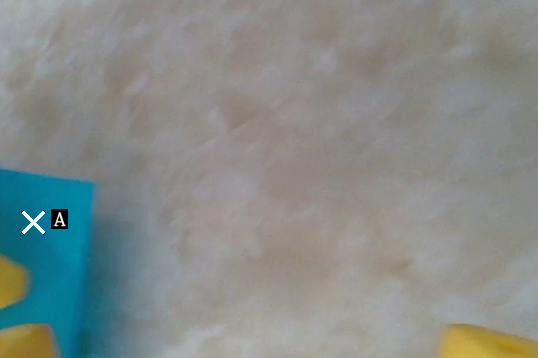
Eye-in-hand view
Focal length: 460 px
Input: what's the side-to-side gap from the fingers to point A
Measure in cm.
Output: 12.2 centimetres left.
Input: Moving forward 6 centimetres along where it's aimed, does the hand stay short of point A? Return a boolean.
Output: True
